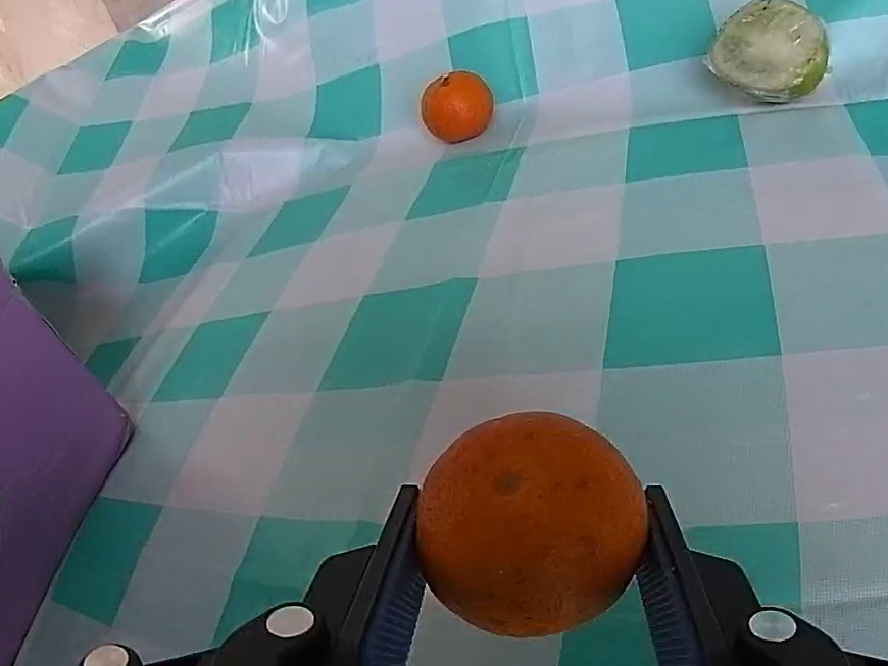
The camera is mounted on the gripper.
Measuring how far the plastic-wrapped green fruit located at (769, 48) is from the orange located at (530, 518), with the tape's end hooked on the plastic-wrapped green fruit located at (769, 48), which way does the tape run across the photo: right or left?
Answer:
left
To separate the orange located at (530, 518) from the plastic-wrapped green fruit located at (769, 48) by inserting the gripper between them, on which side of the orange located at (530, 518) does it enter in the image, left or right?
Answer:
right
First claim: the plastic-wrapped green fruit located at (769, 48) is nearer the camera than the orange located at (530, 518). Second claim: the orange located at (530, 518) is nearer the camera than the plastic-wrapped green fruit located at (769, 48). Which is true, the second claim or the first claim?
Answer:
the second claim
